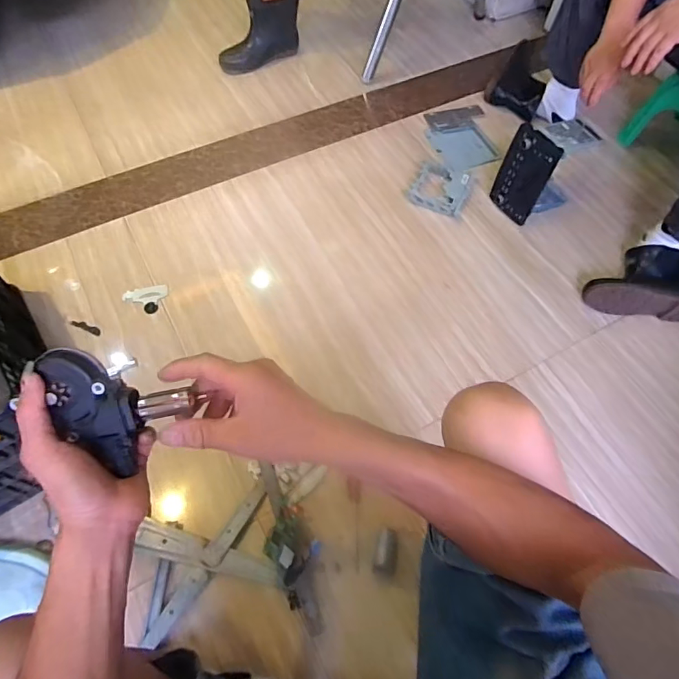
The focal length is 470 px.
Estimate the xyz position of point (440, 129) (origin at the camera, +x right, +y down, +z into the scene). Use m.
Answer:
(0.271, -0.562, 1.264)

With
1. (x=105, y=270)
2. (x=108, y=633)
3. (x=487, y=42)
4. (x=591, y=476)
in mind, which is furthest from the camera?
(x=487, y=42)

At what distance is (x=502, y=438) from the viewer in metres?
0.43

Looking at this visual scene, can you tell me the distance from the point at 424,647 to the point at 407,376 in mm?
498

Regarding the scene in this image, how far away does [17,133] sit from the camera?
4.073ft

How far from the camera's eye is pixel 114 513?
0.36m

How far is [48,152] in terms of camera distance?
1.21 metres

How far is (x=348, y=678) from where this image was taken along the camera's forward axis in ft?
2.31

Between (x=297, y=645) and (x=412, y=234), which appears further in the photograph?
(x=412, y=234)

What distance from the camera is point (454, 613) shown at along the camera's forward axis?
0.46 meters

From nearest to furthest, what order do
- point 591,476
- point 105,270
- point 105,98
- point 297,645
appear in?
point 297,645, point 591,476, point 105,270, point 105,98

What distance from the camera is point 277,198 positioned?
44.94 inches

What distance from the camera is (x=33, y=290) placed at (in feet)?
3.24

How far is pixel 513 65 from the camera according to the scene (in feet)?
4.22

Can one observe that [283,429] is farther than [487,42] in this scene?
No

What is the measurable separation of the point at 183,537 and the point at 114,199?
803 millimetres

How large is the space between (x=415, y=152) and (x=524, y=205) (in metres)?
0.31

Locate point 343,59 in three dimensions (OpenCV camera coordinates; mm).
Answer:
(10, -822, 1384)

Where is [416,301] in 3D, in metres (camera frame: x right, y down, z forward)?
(0.168, -0.082, 1.025)

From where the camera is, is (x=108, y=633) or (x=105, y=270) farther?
(x=105, y=270)

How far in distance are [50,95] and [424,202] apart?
1.04m

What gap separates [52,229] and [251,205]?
454 millimetres

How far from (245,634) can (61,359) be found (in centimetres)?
56.7
